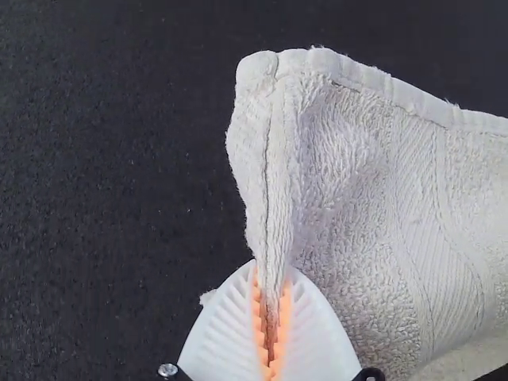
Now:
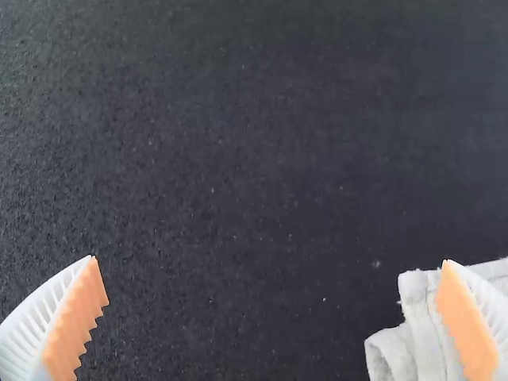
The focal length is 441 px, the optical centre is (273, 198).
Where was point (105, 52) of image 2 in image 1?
[25, 30]
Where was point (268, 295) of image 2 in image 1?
[200, 274]
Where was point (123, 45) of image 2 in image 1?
[42, 19]
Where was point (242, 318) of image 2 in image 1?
[174, 302]
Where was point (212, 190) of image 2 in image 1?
[131, 162]
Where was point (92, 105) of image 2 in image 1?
[13, 88]
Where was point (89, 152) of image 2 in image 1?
[11, 139]
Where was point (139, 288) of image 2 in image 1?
[69, 279]
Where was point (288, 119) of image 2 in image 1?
[213, 71]
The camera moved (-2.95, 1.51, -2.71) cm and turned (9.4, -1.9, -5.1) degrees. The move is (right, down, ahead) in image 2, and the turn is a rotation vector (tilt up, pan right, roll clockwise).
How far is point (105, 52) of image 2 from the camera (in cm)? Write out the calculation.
Match in image 1: (25, 30)
Lens distortion: too large to triangulate
Estimated depth ~ 27.0 cm
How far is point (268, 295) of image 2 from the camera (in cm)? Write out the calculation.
Match in image 1: (200, 274)
Lens distortion: small
Without the rotation = (200, 274) rotated by (-9.4, 1.9, 5.1) degrees = (202, 344)
Shift in x = 202 - 268 = -66 px
Pixels from centre = 202 - 273 = -71 px
Depth = (focal length * move right - pixels from centre * move ahead) / shift = (441 * (-2.95) - (-71) * (-2.71)) / (-66) = (-1300.95 - 192.41) / (-66) = -1493.36 / (-66) = 22.6 cm
